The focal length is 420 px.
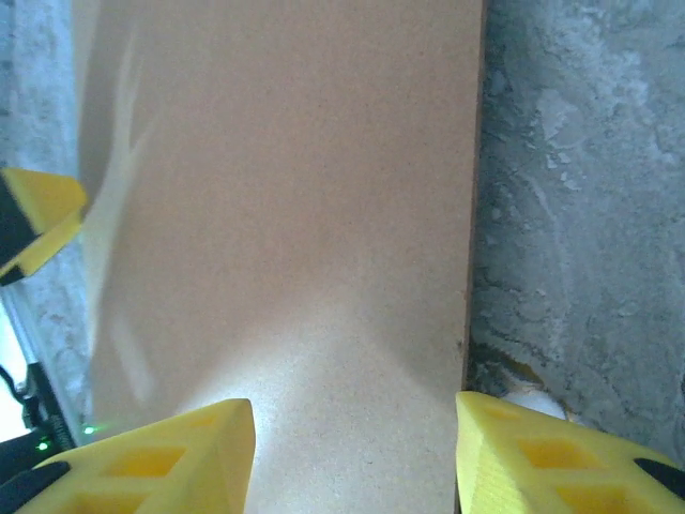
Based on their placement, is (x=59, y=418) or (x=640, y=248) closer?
(x=640, y=248)

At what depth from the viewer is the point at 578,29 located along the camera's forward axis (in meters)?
0.09

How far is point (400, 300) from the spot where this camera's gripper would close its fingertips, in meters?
0.04

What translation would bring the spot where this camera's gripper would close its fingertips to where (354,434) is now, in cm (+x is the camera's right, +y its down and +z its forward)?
(0.3, 2.3, 4.5)

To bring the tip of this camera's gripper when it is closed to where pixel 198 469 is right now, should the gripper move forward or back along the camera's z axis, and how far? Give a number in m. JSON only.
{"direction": "back", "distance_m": 0.030}

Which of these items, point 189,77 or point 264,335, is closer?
point 264,335

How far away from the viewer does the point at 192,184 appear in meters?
0.20

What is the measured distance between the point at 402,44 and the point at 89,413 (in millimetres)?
354

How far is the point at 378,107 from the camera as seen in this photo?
0.12 m

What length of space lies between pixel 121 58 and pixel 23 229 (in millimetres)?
112

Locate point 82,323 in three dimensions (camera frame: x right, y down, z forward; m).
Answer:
(-0.201, 0.051, 0.319)

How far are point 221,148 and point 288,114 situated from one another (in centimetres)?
4.4

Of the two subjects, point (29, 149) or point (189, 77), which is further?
point (29, 149)

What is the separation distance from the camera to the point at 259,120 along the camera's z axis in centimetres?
16.0

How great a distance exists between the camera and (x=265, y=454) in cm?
17.3

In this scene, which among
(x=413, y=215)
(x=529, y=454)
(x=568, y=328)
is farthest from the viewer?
(x=413, y=215)

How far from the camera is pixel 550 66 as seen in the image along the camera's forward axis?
9.5 centimetres

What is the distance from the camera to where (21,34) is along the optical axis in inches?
14.60

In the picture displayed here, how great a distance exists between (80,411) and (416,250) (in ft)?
1.15

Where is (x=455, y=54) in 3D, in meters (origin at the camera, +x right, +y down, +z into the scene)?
(0.029, -0.052, 0.107)

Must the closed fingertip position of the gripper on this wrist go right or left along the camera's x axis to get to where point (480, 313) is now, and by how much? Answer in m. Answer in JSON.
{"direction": "right", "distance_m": 0.035}

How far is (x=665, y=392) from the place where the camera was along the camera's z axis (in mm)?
85

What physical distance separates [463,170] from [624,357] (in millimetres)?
56

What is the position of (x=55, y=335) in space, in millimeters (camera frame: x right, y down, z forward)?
(-261, 71, 374)

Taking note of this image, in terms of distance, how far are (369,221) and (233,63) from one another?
0.10m

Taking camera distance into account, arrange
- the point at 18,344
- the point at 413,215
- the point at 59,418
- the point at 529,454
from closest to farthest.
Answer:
the point at 529,454 < the point at 413,215 < the point at 59,418 < the point at 18,344

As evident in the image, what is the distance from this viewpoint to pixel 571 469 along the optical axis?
61 mm
